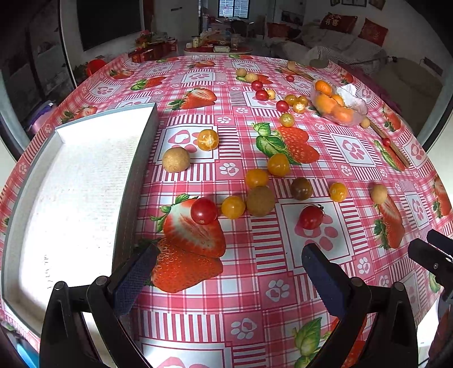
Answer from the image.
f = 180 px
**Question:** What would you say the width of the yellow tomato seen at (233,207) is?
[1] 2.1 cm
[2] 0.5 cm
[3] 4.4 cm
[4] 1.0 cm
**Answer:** 1

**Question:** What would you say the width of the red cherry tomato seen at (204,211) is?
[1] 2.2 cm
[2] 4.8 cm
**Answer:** 1

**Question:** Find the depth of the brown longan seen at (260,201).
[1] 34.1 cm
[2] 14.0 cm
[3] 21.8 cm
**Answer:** 2

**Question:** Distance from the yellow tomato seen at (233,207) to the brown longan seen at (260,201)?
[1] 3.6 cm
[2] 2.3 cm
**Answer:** 2

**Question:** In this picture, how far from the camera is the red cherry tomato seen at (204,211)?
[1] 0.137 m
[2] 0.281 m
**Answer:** 1

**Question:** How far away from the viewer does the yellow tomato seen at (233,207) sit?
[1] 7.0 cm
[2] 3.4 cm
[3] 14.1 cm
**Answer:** 3

